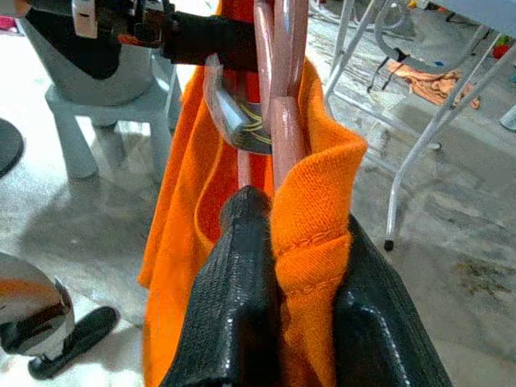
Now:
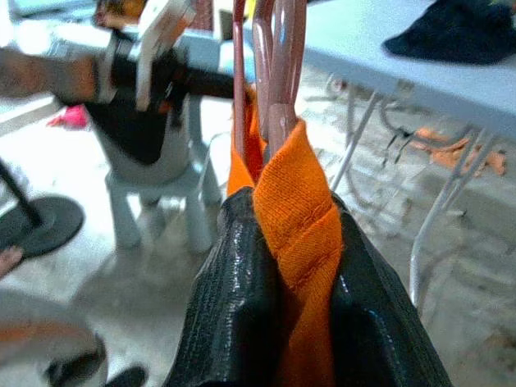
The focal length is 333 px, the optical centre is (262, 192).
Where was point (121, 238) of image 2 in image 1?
[74, 167]
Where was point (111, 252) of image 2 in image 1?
[62, 184]
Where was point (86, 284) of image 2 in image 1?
[36, 220]
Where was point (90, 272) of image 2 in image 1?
[39, 208]
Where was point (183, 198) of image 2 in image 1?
[146, 122]
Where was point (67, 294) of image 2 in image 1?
[13, 233]
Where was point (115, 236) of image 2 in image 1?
[65, 165]
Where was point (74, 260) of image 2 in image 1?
[16, 194]
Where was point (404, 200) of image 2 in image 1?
[383, 131]
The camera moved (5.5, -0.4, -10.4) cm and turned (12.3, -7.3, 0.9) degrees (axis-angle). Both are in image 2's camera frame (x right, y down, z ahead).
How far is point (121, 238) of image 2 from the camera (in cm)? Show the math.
Same point in image 1: (74, 167)
Lens distortion: small
Corrected for the turn = (74, 167) rotated by (-12.3, 7.3, -0.9) degrees = (126, 241)
Disparity in x = 126 - 121 = 5 px, too small to triangulate
Depth ≈ 113.4 cm
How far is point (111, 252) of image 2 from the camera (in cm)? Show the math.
Same point in image 1: (62, 184)
Lens distortion: small
Corrected for the turn = (62, 184) rotated by (-12.3, 7.3, -0.9) degrees = (113, 257)
Disparity in y = 257 - 252 = 5 px, too small to triangulate
Depth ≈ 113.4 cm
